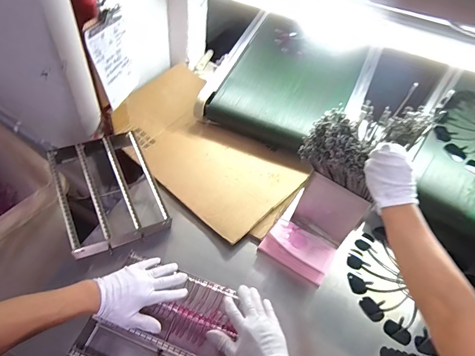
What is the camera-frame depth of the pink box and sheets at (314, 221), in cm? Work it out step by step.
Opposite edges: (342, 186), (289, 268)
Real span across the line of sight ≈ 25.2 cm
Span in the image = sqrt((342 - 289)^2 + (268 - 186)^2) = 98 px
Focal length ≈ 320 px
Depth = focal length * real span / span in the image = 320 * 25.2 / 98 = 82.3 cm
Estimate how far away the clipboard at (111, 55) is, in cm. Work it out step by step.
Opposite edges: (100, 5), (125, 99)
Real span across the line of sight ≈ 24.4 cm
Span in the image = sqrt((125 - 100)^2 + (99 - 5)^2) = 97 px
Depth = focal length * real span / span in the image = 320 * 24.4 / 97 = 80.5 cm
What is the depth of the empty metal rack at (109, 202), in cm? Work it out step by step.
Opposite edges: (94, 139), (122, 246)
Real span across the line of sight ≈ 30.1 cm
Span in the image = sqrt((122 - 94)^2 + (246 - 139)^2) = 111 px
Depth = focal length * real span / span in the image = 320 * 30.1 / 111 = 86.8 cm
